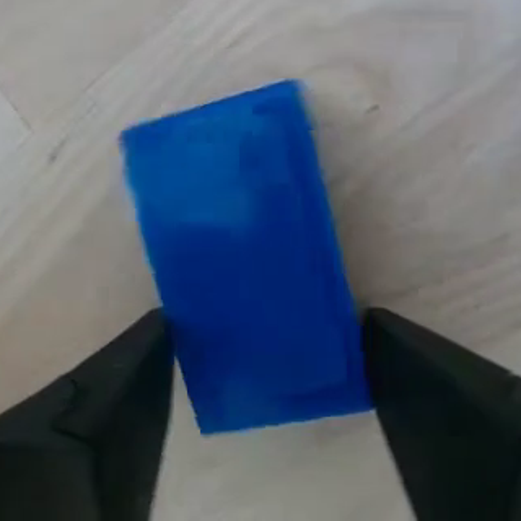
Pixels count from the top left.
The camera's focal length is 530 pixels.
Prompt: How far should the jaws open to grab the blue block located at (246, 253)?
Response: Roughly 3 cm

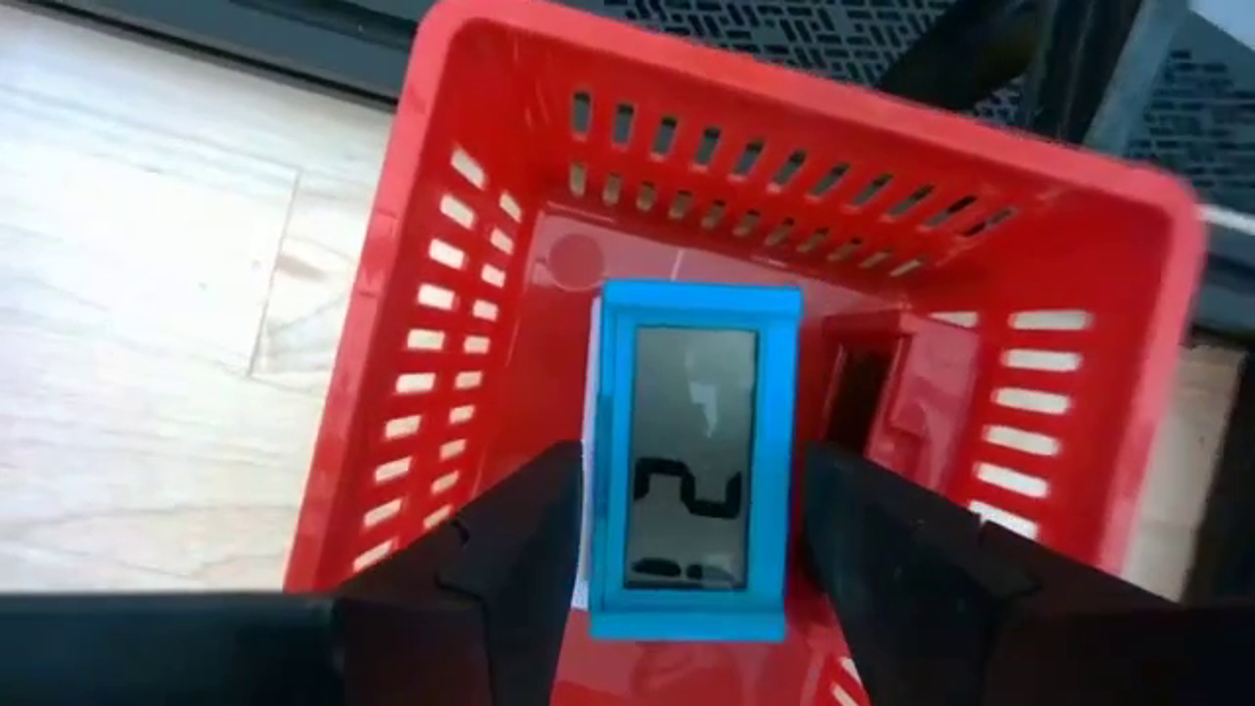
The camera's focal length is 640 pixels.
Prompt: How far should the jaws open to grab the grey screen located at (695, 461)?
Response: Roughly 2 cm

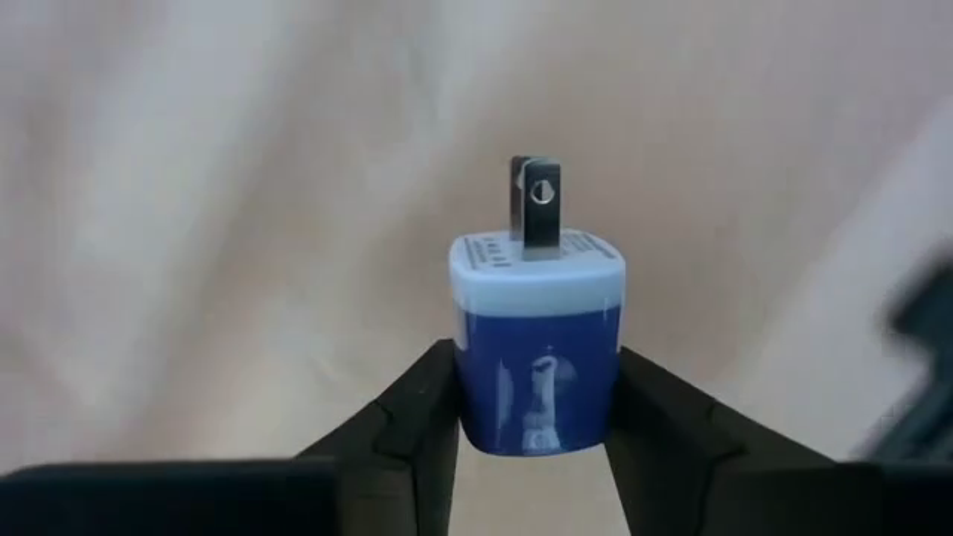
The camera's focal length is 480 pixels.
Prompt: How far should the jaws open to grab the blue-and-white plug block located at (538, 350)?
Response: Roughly 3 cm

